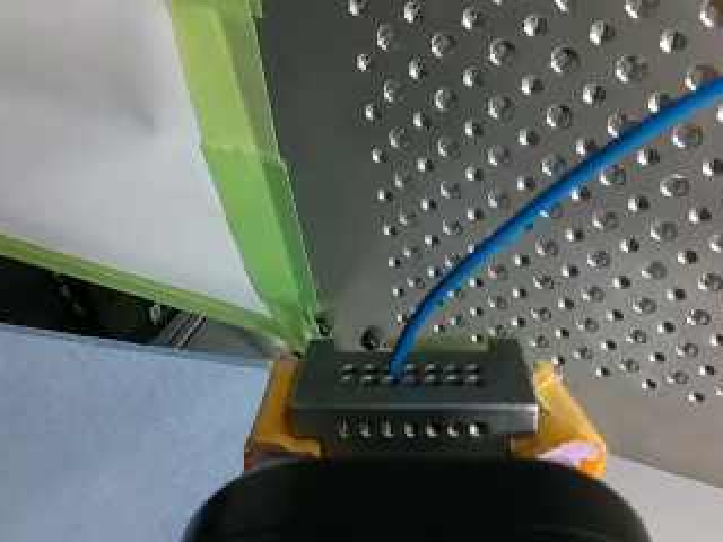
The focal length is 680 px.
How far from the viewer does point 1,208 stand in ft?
1.540

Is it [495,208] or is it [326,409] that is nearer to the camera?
[326,409]

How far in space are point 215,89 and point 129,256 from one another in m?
0.180

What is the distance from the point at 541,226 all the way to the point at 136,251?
264mm

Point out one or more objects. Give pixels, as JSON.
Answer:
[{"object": "blue cable", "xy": [599, 159]}]

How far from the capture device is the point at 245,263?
0.378 meters

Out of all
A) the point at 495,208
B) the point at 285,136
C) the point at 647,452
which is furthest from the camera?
the point at 647,452

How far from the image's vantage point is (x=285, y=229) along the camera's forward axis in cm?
34.0

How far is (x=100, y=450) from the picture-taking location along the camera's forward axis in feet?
1.724

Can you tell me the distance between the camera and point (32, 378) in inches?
19.26

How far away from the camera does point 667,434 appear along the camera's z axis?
12.65 inches

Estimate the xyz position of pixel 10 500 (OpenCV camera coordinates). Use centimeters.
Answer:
(-31.2, 20.4, 62.1)

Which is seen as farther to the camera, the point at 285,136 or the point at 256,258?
the point at 256,258

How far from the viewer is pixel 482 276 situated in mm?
301

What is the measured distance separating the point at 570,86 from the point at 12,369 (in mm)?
430

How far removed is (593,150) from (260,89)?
13.4cm

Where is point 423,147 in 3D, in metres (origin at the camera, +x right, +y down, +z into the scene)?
(0.024, -0.048, 0.264)

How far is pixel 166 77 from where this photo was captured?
30.3cm
